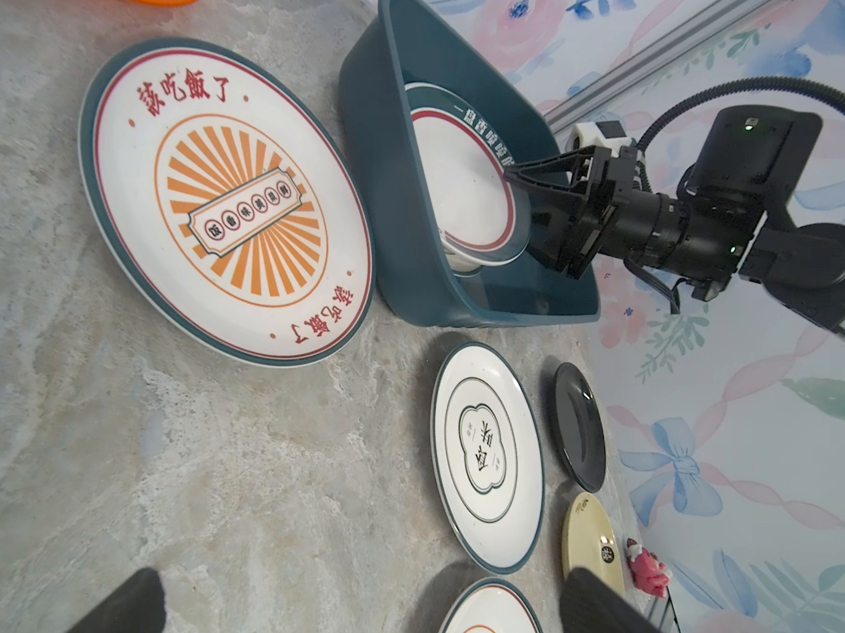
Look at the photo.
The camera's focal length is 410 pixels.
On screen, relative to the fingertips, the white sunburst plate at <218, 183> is higher.
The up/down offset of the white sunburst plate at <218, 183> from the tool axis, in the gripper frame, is 6 cm up.
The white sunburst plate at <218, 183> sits 22 cm from the gripper's fingertips.
